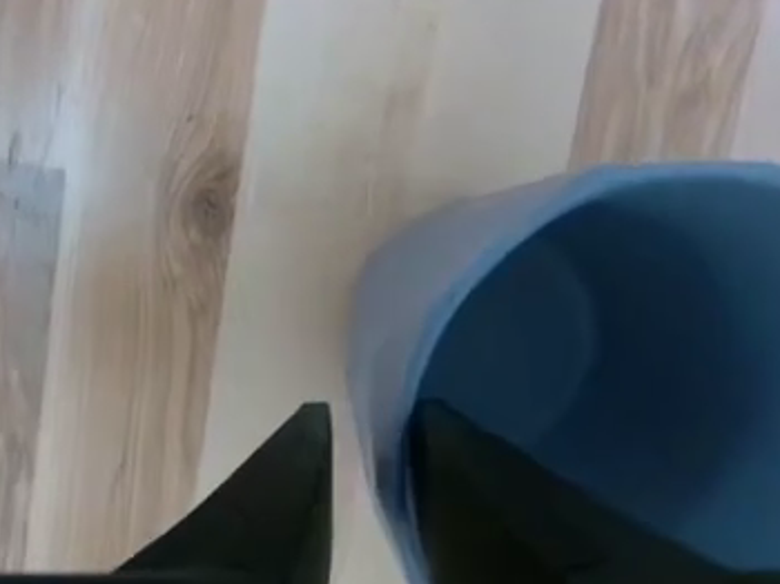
[request] Please find the distance between the blue-grey mug and the gripper's fingertips.
[reply] 9.5 centimetres.
